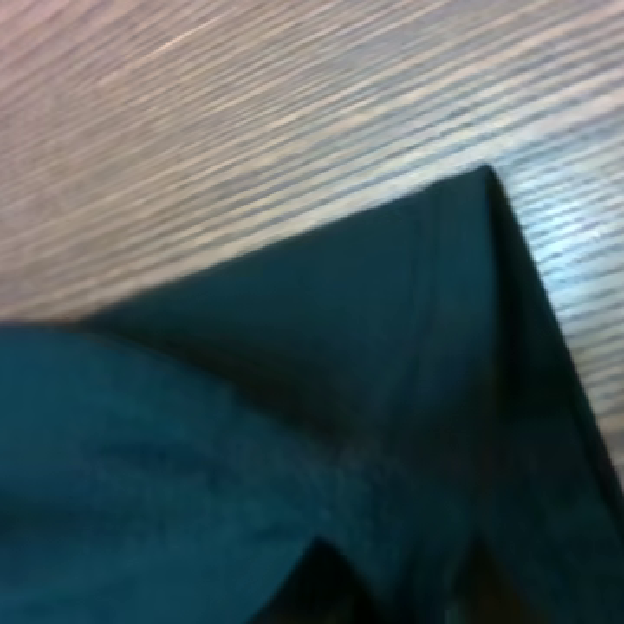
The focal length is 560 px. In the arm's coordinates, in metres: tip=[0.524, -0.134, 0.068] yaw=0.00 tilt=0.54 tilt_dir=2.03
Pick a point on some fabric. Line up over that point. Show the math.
Fabric: pixel (111, 465)
Where the gripper would land: (465, 438)
Offset right in the image ~ -0.136 m
Offset up in the image ~ -0.018 m
Image right, in the arm's axes = (cos(yaw), sin(yaw)) = (cos(0.00), sin(0.00)) = (1.000, 0.000)
Image up, in the arm's axes = (-sin(yaw), cos(yaw)) = (0.000, 1.000)
Move = offset right * image right + offset up * image up = -0.136 * (1.000, 0.000) + (-0.018) * (0.000, 1.000) = (-0.136, -0.018) m
New position = tip + move = (0.524, -0.134) + (-0.136, -0.018) = (0.388, -0.152) m
Distance to move = sqrt((-0.136)**2 + (-0.018)**2) = 0.137 m
Lined up before moving (within 0.02 m)? 0.137 >= 0.02, so no
